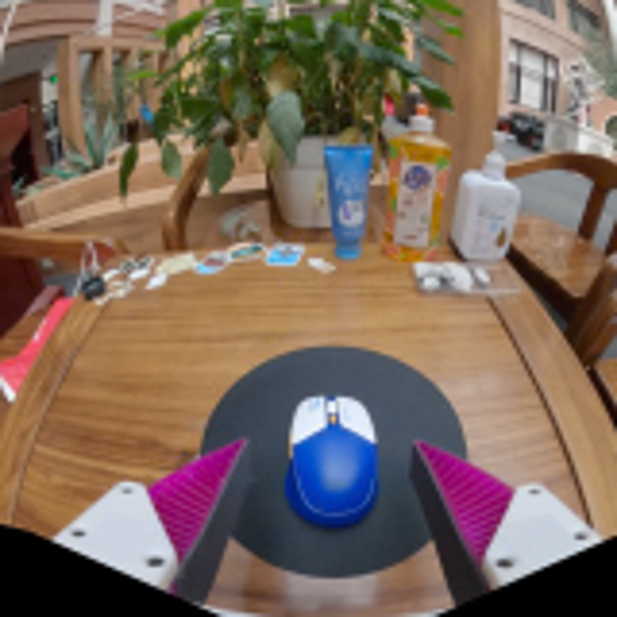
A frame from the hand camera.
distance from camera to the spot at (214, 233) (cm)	100
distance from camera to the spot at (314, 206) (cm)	85
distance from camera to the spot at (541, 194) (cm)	256
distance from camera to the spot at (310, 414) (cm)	24
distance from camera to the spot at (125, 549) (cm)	6
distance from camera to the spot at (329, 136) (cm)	74
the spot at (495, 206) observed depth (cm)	40
